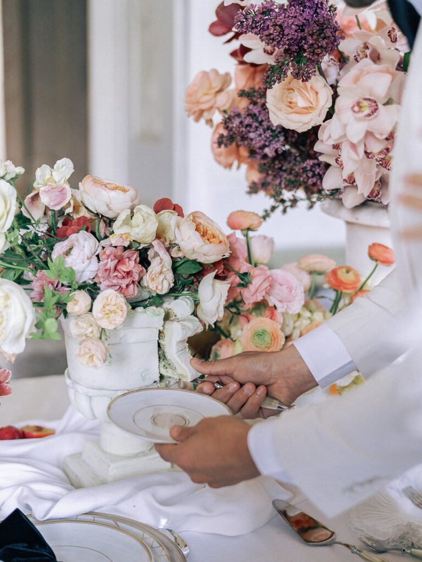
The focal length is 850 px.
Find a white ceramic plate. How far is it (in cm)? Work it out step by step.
Pixel: (162, 412)
Opposite edges: (108, 415), (227, 406)
Size in the image = sqrt((227 - 108)**2 + (415 - 406)**2) = 119 px
Actual size ~ 16.2 cm
Distance = focal length * actual size / size in the image = 850 * 16.2 / 119 = 115.7 cm
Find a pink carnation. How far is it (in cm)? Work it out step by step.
Pixel: (119, 271)
Opposite edges: (106, 247), (134, 296)
Size in the image = sqrt((134 - 106)**2 + (296 - 247)**2) = 56 px
Actual size ~ 7.6 cm
Distance = focal length * actual size / size in the image = 850 * 7.6 / 56 = 115.4 cm
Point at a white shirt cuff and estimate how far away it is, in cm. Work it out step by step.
Pixel: (325, 355)
Opposite edges: (307, 332), (341, 377)
Size in the image = sqrt((341 - 307)**2 + (377 - 332)**2) = 56 px
Actual size ~ 8.4 cm
Distance = focal length * actual size / size in the image = 850 * 8.4 / 56 = 127.5 cm
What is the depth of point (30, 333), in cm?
106.6
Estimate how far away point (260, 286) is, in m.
1.374
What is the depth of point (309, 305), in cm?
153.1
